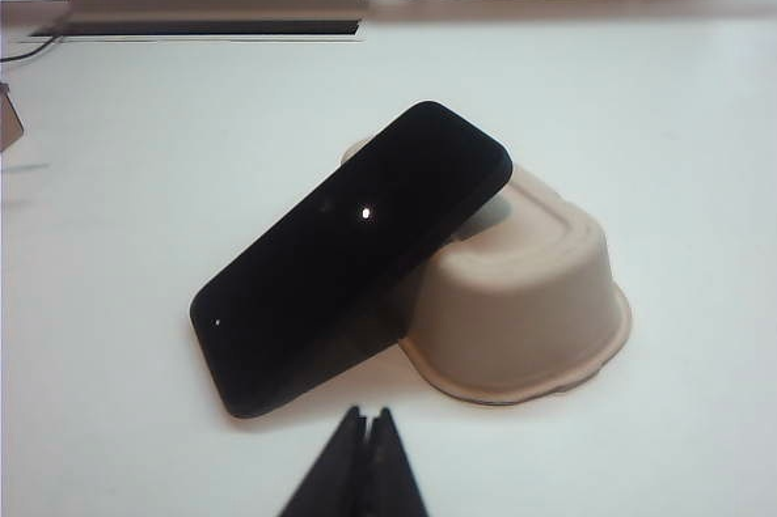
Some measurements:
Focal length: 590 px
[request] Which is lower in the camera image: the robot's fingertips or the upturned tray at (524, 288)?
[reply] In the camera image, the robot's fingertips appear lower than the upturned tray at (524, 288).
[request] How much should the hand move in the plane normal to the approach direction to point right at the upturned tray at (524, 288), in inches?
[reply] Shift 1.8 in to the right and 2.9 in down.
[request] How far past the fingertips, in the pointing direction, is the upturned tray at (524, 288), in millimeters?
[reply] The upturned tray at (524, 288): 126 mm.
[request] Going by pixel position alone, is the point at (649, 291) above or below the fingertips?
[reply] The point at (649, 291) appears above the fingertips in the 2D image.
